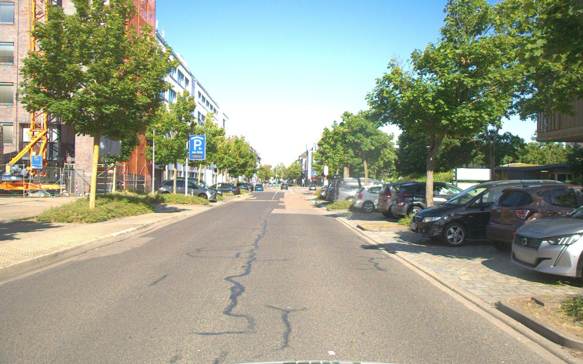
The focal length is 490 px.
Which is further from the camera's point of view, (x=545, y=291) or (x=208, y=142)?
(x=208, y=142)

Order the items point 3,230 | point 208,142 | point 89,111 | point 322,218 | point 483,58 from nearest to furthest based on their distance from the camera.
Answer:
point 3,230 < point 483,58 < point 89,111 < point 322,218 < point 208,142

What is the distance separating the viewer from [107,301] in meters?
6.21

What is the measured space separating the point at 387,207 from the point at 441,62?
26.5 feet

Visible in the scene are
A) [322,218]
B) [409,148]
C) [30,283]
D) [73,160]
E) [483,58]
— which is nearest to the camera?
[30,283]

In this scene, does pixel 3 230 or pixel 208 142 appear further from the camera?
pixel 208 142

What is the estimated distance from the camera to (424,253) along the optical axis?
35.9ft

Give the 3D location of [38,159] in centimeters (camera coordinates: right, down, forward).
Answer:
(-1889, -139, 3593)

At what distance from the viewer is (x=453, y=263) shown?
952 cm

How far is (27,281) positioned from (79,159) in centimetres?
3572

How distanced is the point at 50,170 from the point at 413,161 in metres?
46.0

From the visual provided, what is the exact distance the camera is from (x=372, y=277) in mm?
8097

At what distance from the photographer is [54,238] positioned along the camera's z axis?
38.6 ft

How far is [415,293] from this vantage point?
23.4 ft

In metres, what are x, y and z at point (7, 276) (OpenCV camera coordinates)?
(-4.57, 1.48, 7.77)

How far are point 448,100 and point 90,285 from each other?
11772mm

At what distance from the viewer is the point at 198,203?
103 feet

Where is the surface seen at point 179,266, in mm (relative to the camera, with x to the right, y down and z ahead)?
(-2098, 1498, 8832)

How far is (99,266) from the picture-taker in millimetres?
8870

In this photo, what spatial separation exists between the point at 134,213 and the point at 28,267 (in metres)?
11.7

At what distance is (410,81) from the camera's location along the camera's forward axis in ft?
55.9

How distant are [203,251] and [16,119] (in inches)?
1443

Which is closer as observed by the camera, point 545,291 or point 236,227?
point 545,291
